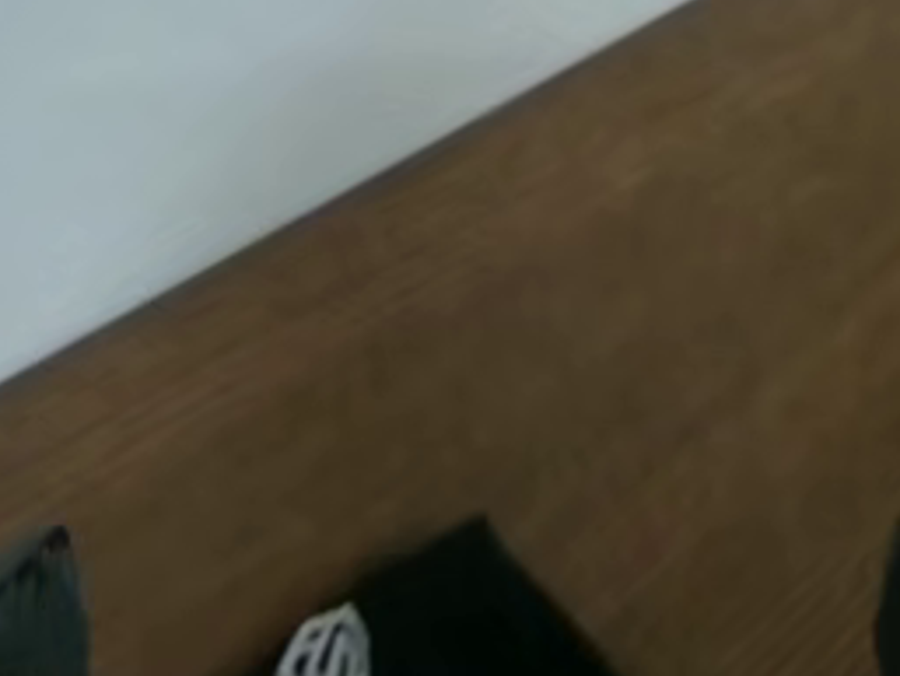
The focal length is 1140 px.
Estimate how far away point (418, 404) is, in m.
0.220
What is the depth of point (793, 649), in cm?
19.6
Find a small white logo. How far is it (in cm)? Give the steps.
Position in the image: (327, 667)
Endpoints: (273, 672), (368, 664)
Size in the image = √((368 - 273)² + (672 - 664)²) = 95 px
Actual size ≈ 1.6 cm
Depth = focal length × actual size / size in the image = 1140 × 1.6 / 95 = 19.2 cm
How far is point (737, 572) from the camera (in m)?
0.204
